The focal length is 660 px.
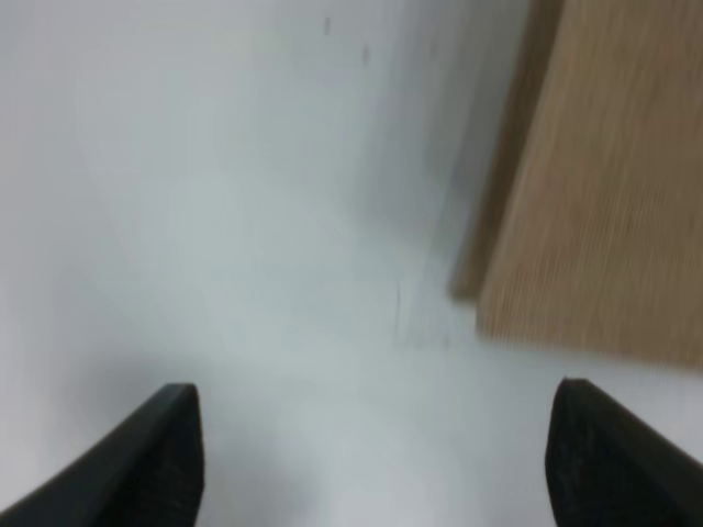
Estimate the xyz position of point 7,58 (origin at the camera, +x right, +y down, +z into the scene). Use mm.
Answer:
(-183, -109, 350)

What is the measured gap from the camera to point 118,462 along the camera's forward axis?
92 millimetres

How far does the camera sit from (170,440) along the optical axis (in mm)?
105

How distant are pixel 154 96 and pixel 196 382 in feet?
0.536

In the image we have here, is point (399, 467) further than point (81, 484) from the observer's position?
Yes

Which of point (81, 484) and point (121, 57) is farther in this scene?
point (121, 57)

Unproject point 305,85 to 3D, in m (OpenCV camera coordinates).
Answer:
(-0.028, -0.099, 0.361)

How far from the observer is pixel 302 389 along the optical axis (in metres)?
0.397

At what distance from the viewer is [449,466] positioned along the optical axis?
41.2 cm

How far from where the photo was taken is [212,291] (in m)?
0.382

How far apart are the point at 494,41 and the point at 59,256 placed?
265 millimetres

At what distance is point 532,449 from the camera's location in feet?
1.355

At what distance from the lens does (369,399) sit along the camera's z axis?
0.400 metres

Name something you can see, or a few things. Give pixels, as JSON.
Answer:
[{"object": "bag", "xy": [604, 187]}]

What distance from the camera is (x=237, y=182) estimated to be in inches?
14.57

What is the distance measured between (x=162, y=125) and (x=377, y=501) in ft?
0.839

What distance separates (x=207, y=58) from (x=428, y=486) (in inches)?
11.10
